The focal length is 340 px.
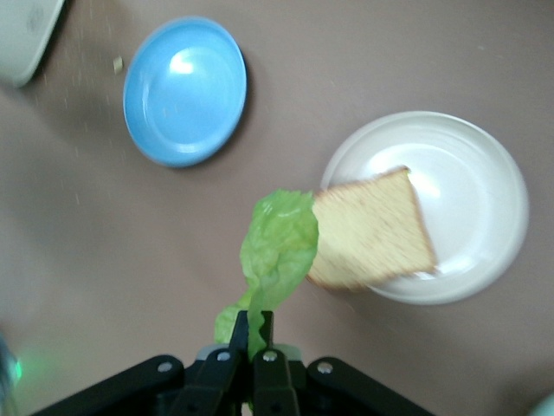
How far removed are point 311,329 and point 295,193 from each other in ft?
0.941

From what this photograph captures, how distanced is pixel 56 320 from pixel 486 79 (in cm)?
69.9

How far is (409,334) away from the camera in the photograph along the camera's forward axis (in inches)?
14.48

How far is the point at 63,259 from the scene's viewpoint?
0.550 metres

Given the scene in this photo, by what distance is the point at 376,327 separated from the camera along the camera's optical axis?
1.248 ft

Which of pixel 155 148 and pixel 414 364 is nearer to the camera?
pixel 414 364

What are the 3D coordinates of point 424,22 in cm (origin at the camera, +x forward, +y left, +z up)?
(37.4, -16.4, 21.1)

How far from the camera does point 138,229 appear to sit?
500 mm

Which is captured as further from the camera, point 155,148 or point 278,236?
point 155,148

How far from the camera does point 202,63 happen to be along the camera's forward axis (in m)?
0.461

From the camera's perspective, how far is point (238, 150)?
0.448 metres

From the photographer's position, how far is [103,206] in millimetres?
525

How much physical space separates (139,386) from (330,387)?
0.057m

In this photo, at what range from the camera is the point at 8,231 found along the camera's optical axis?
1.971ft

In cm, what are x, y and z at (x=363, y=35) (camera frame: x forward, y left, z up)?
(39.7, -10.0, 20.7)

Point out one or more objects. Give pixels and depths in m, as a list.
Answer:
- lettuce (279, 247): 0.150 m
- bread (372, 232): 0.353 m

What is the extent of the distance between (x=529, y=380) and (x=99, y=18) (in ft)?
2.489

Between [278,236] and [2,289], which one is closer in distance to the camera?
[278,236]
